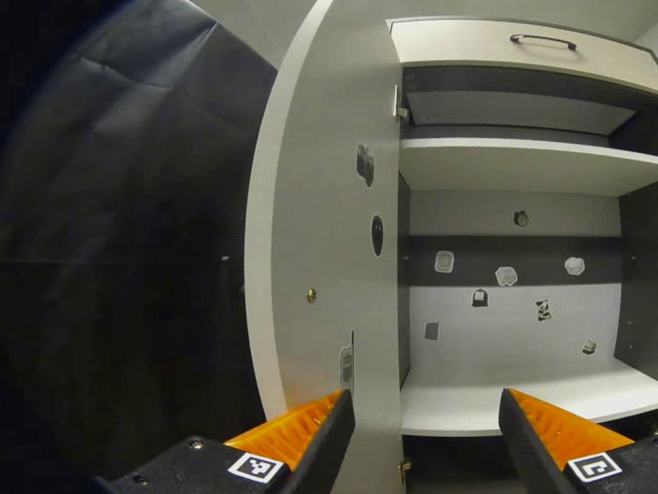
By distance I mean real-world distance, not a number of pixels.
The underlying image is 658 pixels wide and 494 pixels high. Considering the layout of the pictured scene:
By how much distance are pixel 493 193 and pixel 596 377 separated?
0.454 metres

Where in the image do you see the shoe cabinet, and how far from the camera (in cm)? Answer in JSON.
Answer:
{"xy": [525, 175], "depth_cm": 38.7}

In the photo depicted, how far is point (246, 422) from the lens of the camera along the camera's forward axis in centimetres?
74.2

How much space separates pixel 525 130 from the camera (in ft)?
1.611

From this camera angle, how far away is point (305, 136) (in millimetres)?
143

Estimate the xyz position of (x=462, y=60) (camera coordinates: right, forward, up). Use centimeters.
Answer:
(17.4, 34.9, 34.0)

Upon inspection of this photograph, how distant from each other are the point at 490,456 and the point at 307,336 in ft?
1.857

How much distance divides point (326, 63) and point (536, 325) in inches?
22.72

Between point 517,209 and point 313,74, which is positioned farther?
point 517,209

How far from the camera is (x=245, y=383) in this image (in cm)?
76.7

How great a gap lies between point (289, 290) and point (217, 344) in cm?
71.6

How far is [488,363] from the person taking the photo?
19.17 inches

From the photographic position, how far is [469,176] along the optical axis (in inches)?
17.27

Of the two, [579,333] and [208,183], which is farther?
[208,183]

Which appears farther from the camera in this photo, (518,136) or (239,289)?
(239,289)

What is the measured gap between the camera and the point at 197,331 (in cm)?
69.5

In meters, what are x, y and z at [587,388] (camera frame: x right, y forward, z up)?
(0.406, 0.301, -0.274)

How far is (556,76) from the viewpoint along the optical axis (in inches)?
11.92
